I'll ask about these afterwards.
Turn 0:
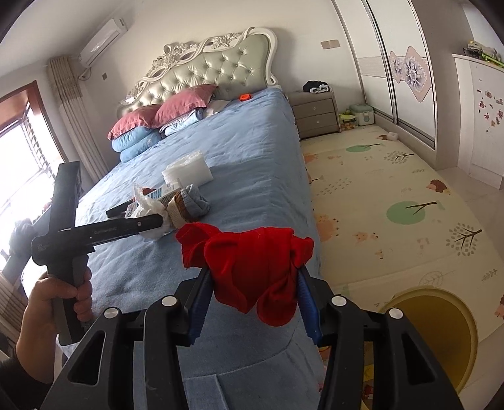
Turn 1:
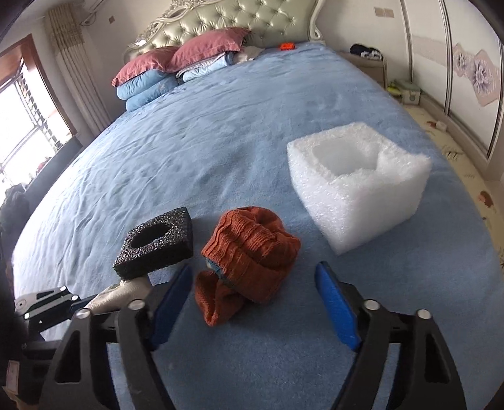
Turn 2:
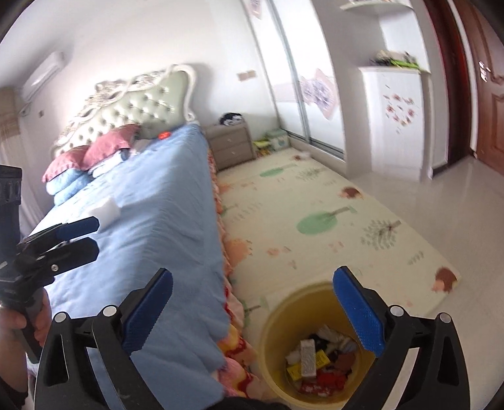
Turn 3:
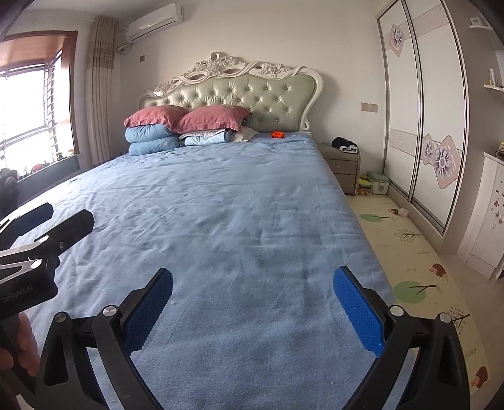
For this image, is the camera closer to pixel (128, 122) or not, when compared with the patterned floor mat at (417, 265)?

nope

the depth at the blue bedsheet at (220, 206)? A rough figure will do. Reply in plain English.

About 48 centimetres from the camera.

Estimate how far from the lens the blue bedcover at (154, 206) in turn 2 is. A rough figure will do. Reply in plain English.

Looks like 41 centimetres.

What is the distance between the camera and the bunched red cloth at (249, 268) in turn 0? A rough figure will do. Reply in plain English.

Estimated at 11 centimetres.

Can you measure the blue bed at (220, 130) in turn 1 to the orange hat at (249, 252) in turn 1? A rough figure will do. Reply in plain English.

Around 29 centimetres, point to point.

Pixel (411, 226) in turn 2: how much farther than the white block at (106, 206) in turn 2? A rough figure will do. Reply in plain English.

By about 39 centimetres.

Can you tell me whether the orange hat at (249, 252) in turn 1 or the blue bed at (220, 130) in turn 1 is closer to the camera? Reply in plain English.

The orange hat, I think.

